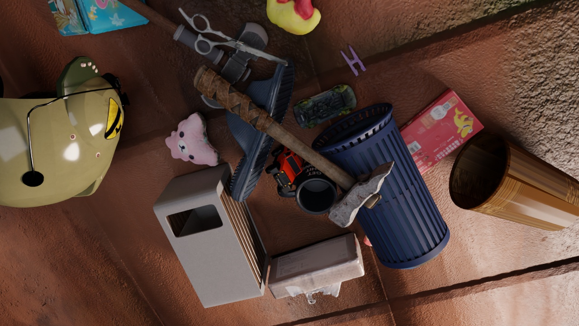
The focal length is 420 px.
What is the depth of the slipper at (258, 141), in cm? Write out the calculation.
Edges: (289, 60), (233, 198)
True span parallel to the image plane ≈ 24.9 cm
Span in pixels = √((289 - 233)² + (198 - 60)²) = 149 px
Depth = focal length × true span / span in pixels = 420 × 24.9 / 149 = 70.2 cm
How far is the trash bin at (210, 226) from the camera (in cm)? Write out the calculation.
Edges: (186, 175), (239, 301)
True span parallel to the image plane ≈ 25.2 cm
Span in pixels = √((239 - 186)² + (301 - 175)²) = 137 px
Depth = focal length × true span / span in pixels = 420 × 25.2 / 137 = 77.3 cm
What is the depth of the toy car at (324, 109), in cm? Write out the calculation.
Edges: (295, 118), (355, 94)
True span parallel to the image plane ≈ 10.7 cm
Span in pixels = √((355 - 295)² + (118 - 94)²) = 65 px
Depth = focal length × true span / span in pixels = 420 × 10.7 / 65 = 69.1 cm
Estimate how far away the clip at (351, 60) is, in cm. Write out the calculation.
Edges: (348, 45), (365, 71)
True span parallel to the image plane ≈ 5.0 cm
Span in pixels = √((365 - 348)² + (71 - 45)²) = 31 px
Depth = focal length × true span / span in pixels = 420 × 5.0 / 31 = 67.7 cm
